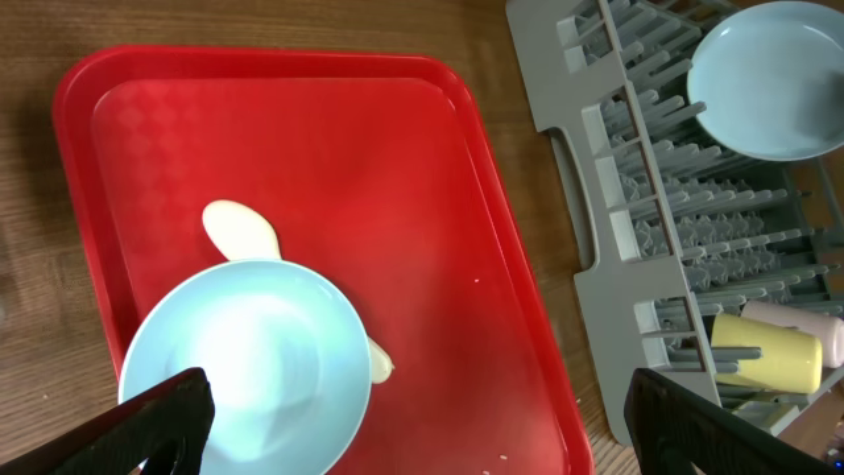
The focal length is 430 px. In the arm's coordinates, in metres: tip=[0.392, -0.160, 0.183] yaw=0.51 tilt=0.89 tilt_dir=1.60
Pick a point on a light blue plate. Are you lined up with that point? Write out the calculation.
Light blue plate: at (256, 322)
Going straight down, the gripper lands at: (260, 377)
Gap right in the picture ≈ -0.007 m
Gap up in the picture ≈ 0.031 m
Picture right, in the arm's axes = (cos(yaw), sin(yaw)) = (cos(0.51), sin(0.51)) = (0.873, 0.488)
Picture up, in the arm's axes = (-sin(yaw), cos(yaw)) = (-0.488, 0.873)
Move = gap right × picture right + gap up × picture up = -0.007 × (0.873, 0.488) + 0.031 × (-0.488, 0.873) = (-0.021, 0.024) m
Target = tip + move = (0.392, -0.160) + (-0.021, 0.024) = (0.371, -0.136) m
Length of the move = √((-0.021)² + 0.024²) = 0.032 m
Lined up (within 0.02 m)? 0.032 ≥ 0.02, so no
